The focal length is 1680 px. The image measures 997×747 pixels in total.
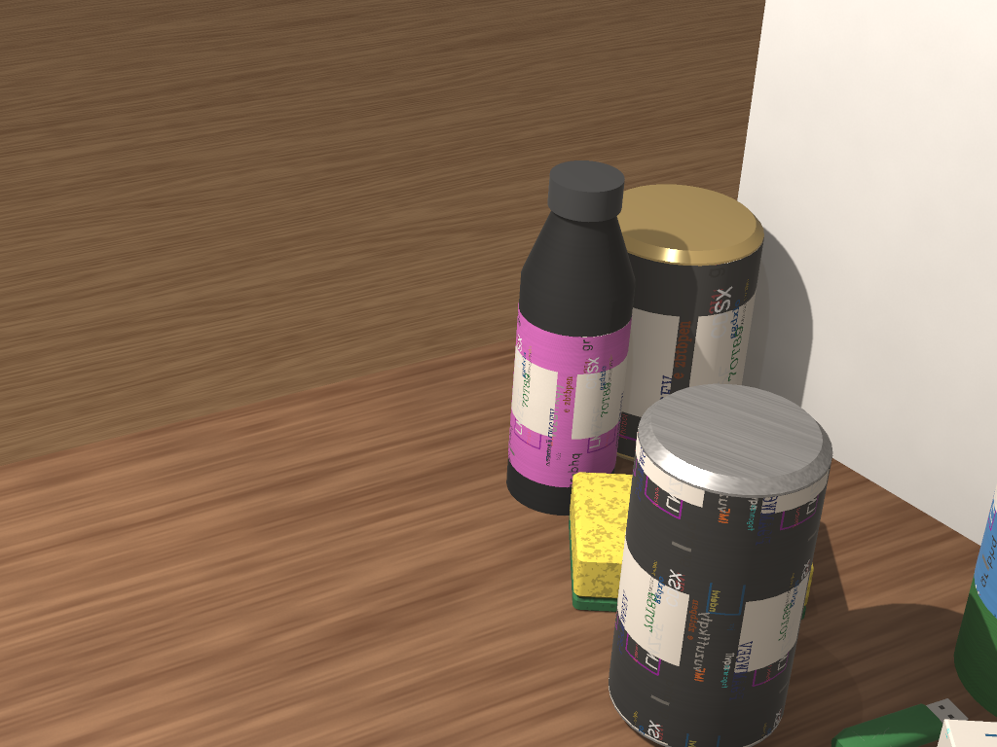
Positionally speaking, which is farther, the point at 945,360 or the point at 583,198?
the point at 945,360

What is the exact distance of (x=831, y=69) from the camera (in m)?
0.71

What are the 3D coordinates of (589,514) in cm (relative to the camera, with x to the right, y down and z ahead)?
(3.7, 5.7, 68.3)

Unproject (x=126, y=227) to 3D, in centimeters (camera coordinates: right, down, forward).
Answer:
(-54.2, -21.3, 244.3)

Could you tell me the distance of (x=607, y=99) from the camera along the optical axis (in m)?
2.97

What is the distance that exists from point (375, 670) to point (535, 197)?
2.01 meters

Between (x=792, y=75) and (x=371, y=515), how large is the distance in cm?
26.3

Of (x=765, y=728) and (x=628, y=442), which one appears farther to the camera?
(x=628, y=442)

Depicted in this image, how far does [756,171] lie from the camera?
759 millimetres

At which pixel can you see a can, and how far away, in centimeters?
(716, 564), 55.7 centimeters

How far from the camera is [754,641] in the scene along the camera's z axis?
0.58 m

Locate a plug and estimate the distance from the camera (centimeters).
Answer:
(901, 727), 61.2 centimeters

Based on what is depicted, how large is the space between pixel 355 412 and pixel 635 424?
133 mm

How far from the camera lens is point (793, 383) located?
78.2 cm

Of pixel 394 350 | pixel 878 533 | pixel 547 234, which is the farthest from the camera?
pixel 394 350

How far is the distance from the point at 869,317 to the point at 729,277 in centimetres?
6.9

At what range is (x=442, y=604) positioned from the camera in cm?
67.1

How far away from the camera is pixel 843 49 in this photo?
2.296 feet

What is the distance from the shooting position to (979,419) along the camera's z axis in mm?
704
